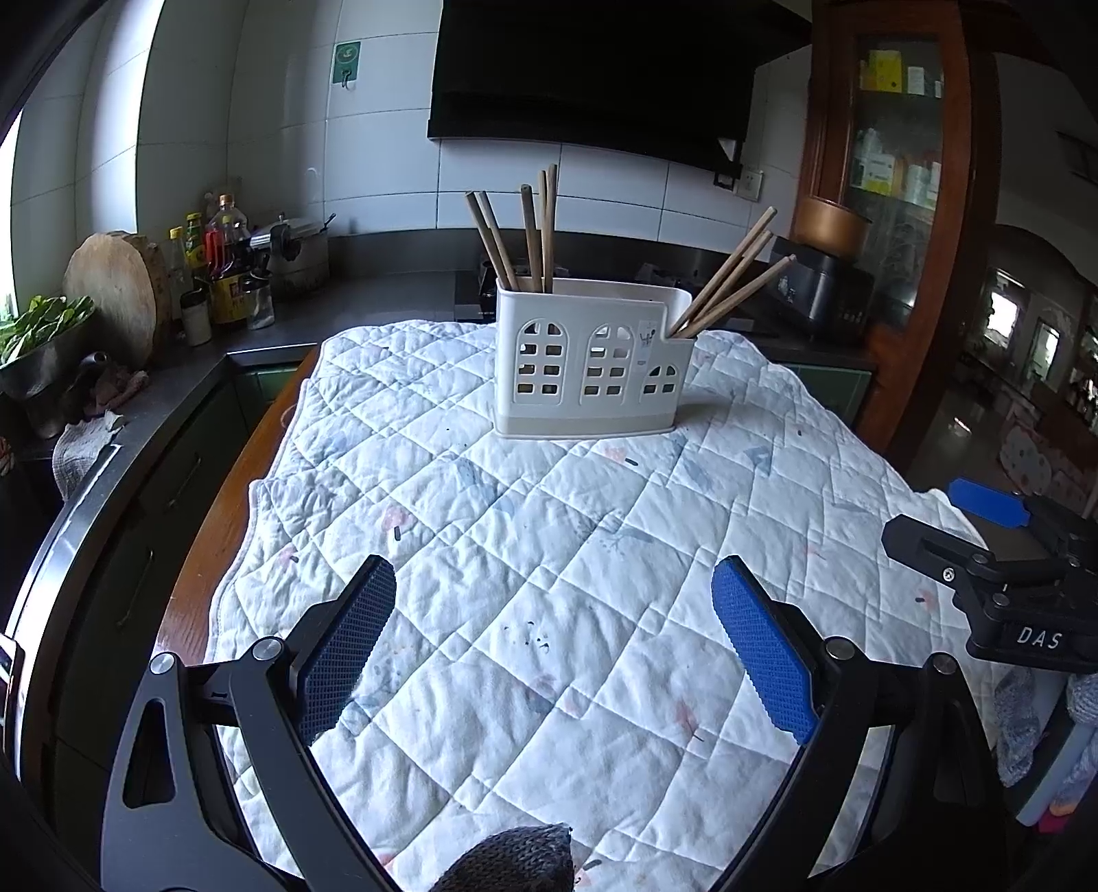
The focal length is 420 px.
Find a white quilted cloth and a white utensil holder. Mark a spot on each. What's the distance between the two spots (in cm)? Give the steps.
White quilted cloth: pixel (554, 667), depth ≈ 22.1 cm
White utensil holder: pixel (589, 364), depth ≈ 37.3 cm
Offset across the image ≈ 20.3 cm
Depth offset = 37.3 − 22.1 = 15.2 cm
Distance = √(offset across the image² + depth offset²) = √(20.3² + 15.2²) = 25.4 cm
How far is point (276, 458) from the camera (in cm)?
35.0
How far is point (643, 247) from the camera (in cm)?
114.3
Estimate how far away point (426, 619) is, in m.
0.239
